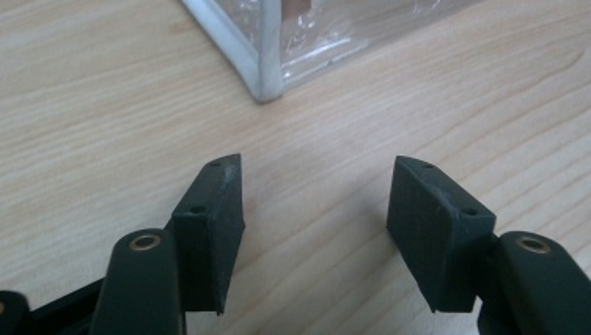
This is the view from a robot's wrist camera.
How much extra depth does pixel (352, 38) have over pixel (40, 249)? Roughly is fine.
about 43 mm

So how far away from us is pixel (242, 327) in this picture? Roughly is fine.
about 96 mm

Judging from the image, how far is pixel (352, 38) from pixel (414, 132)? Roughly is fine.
about 51 mm

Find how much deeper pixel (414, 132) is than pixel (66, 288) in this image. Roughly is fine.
about 27 mm

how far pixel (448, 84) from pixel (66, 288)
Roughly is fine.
about 152 mm

